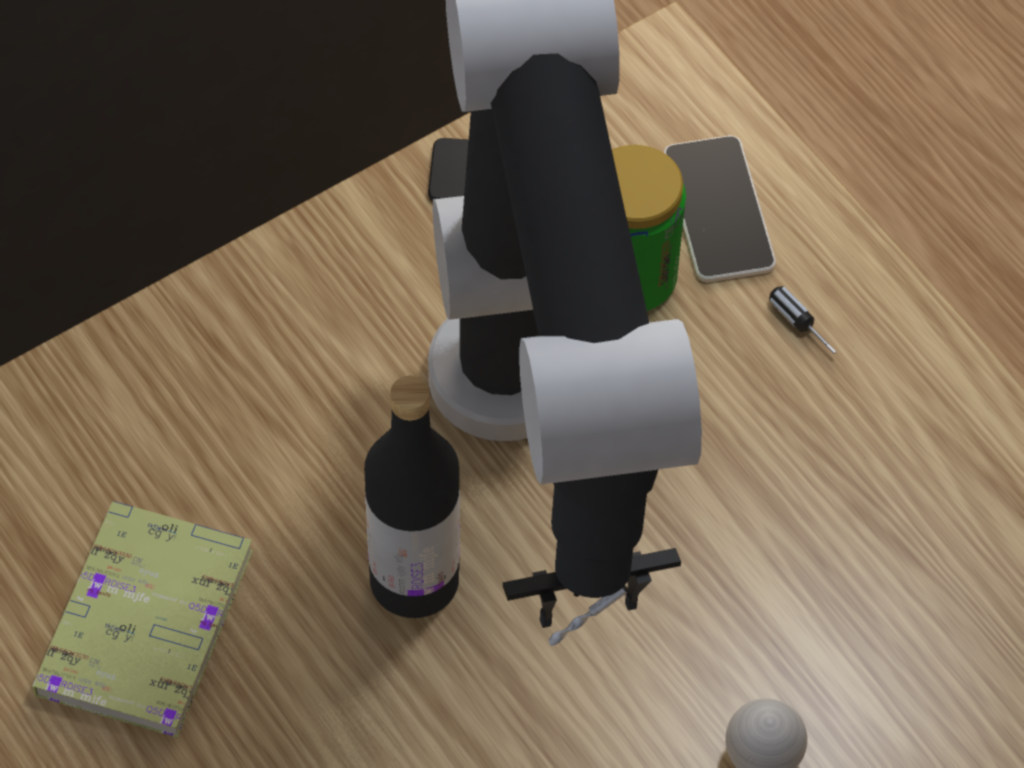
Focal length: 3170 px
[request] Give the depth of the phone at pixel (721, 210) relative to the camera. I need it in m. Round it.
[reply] Its depth is about 2.9 meters.
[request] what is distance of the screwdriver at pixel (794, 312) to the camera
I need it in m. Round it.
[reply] 2.8 meters, roughly.
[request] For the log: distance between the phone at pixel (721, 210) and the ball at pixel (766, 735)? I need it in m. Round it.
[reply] Roughly 0.6 meters in a straight line.
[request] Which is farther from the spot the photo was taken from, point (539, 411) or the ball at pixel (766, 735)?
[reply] That would be the ball at pixel (766, 735).
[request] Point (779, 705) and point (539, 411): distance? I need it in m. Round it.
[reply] The distance is about 0.5 meters.
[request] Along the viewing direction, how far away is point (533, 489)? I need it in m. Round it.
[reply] Depth: 2.7 meters.
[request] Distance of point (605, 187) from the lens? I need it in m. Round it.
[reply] Maybe 2.2 meters.
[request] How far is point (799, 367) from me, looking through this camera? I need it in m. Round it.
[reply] Approximately 2.8 meters.
